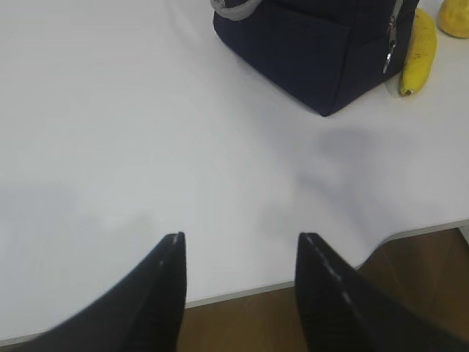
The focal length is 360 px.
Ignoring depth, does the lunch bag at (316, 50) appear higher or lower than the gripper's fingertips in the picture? In the picture, the lunch bag at (316, 50) appears higher than the gripper's fingertips.
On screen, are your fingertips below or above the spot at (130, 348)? The fingertips appear above the spot at (130, 348) in the image.
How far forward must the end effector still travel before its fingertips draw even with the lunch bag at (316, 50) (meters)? The lunch bag at (316, 50) is 0.224 meters ahead.
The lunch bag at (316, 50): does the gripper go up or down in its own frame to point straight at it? The gripper should go up.
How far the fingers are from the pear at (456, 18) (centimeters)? Distance is 42.9 centimeters.
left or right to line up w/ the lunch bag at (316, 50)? right
